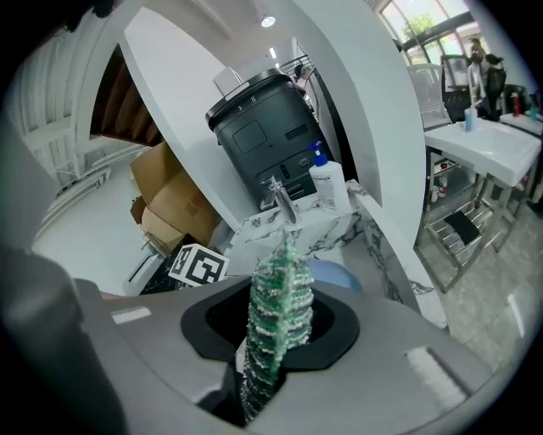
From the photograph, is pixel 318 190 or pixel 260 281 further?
pixel 318 190

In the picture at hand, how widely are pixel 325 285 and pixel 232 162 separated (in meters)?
0.793

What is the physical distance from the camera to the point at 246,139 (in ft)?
1.984

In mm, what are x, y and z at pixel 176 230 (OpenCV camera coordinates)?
(-595, 113, 674)

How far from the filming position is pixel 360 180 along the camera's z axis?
0.534 meters

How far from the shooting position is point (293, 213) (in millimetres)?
388

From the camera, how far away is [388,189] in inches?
13.54

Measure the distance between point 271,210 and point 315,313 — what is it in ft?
1.354

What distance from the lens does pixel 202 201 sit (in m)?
0.863

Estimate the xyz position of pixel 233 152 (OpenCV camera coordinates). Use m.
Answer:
(-0.219, -0.337, 0.665)

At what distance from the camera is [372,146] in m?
0.302

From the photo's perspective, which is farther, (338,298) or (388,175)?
(388,175)

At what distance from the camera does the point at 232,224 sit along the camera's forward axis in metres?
0.867

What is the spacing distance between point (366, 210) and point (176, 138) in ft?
3.031

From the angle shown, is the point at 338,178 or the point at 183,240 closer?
the point at 338,178

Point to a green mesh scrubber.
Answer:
(277, 300)

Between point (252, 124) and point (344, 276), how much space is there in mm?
725

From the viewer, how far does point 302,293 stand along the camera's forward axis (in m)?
0.062
